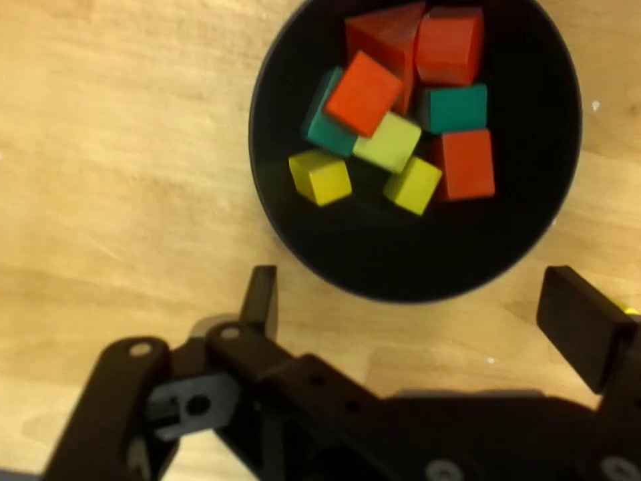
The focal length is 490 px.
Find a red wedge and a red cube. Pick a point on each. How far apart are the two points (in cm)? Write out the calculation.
Red wedge: at (386, 37), depth: about 25.3 cm
Red cube: at (364, 93), depth: about 24.9 cm
Offset across the image: about 3.3 cm
Depth offset = 25.3 - 24.9 = 0.4 cm
Total distance = sqrt(offset across the image^2 + depth offset^2) = sqrt(3.3^2 + 0.4^2) = 3.3 cm
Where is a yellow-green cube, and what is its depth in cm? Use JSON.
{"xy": [388, 142], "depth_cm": 27.4}
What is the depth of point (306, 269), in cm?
32.7
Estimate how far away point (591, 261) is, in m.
0.340
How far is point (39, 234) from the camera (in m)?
0.309
